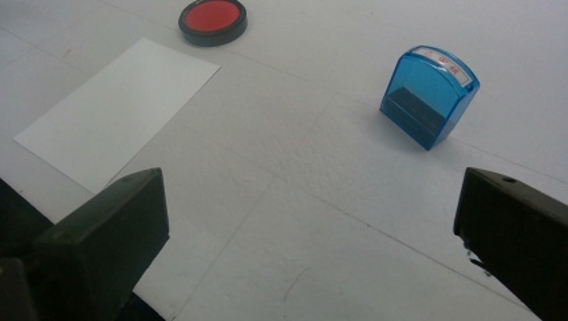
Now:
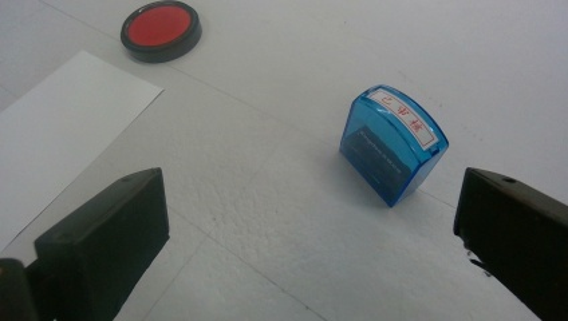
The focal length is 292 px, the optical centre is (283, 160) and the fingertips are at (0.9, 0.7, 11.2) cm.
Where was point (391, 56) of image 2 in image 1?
[414, 38]
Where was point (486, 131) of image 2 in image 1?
[501, 93]
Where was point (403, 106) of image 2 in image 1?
[443, 57]
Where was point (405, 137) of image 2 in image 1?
[447, 77]
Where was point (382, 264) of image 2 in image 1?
[426, 192]
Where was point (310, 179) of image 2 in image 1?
[357, 132]
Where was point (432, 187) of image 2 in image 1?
[461, 135]
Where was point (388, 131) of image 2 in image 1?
[431, 76]
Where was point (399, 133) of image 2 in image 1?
[442, 75]
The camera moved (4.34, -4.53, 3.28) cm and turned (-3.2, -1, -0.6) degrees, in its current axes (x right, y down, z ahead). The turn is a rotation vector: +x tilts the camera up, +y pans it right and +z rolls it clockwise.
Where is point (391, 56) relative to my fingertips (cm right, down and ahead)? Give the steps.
Same point in image 1: (414, 38)
Lens distortion: small
With the camera's turn undone = (414, 38) rotated by (3.2, 1, 0.6) degrees = (425, 19)
Parallax in y = 19 - 56 = -37 px
Pixels from centre = 19 - 160 = -141 px
Depth = (focal length * move down - pixels from centre * move ahead) / parallax = (292 * (-4.53) - (-141) * 3.28) / (-37) = (-1322.76 - (-462.48)) / (-37) = -860.28 / (-37) = 23.3 cm
Right of the camera = (x - centre x) * depth / focal length = (391 - 283) * 23.3 / 292 = 8.6 cm
Down from the camera = (y - centre y) * depth / focal length = (56 - 160) * 23.3 / 292 = -8.3 cm
Offset = (right, down, depth) - fingertips = (8.6, -8.3, 23.3) - (0.9, 0.7, 11.2) = (7.7, -9.0, 12.1) cm
Would closing now pinch that exact spot? no
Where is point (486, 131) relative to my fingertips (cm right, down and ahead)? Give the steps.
Same point in image 1: (501, 93)
Lens distortion: small
With the camera's turn undone = (501, 93) rotated by (3.2, 1, 0.6) degrees = (513, 77)
Parallax in y = 77 - 131 = -54 px
Pixels from centre = 77 - 160 = -83 px
Depth = (focal length * move down - pixels from centre * move ahead) / parallax = (292 * (-4.53) - (-83) * 3.28) / (-54) = (-1322.76 - (-272.24)) / (-54) = -1050.52 / (-54) = 19.5 cm
Right of the camera ~ 13.8 cm
Down from the camera ~ -1.9 cm
Offset = (right, down, depth) - fingertips = (13.8, -1.9, 19.5) - (0.9, 0.7, 11.2) = (12.9, -2.6, 8.3) cm
Would closing now pinch that exact spot? no
